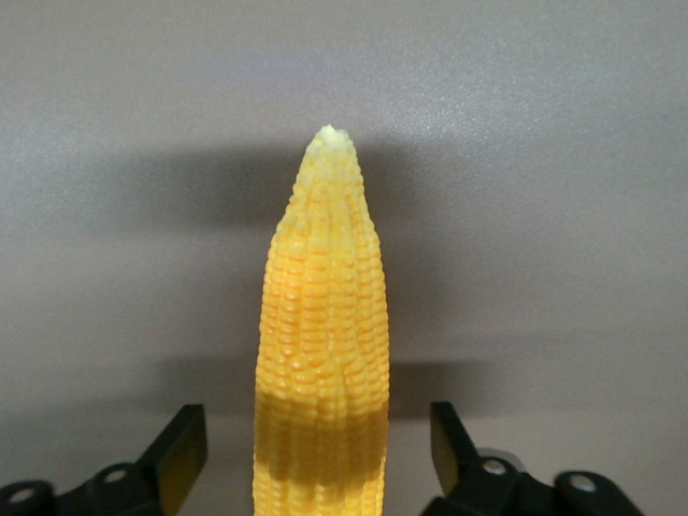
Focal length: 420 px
Give an estimate of the distance between the corn at [324, 324] and the surface at [409, 140]. Answer: 7.0 centimetres
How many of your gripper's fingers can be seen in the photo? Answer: Two of my gripper's fingers can be seen.
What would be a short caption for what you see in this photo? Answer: Yellow corn cob between black gripper fingers
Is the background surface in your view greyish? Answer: Yes, the background surface is greyish.
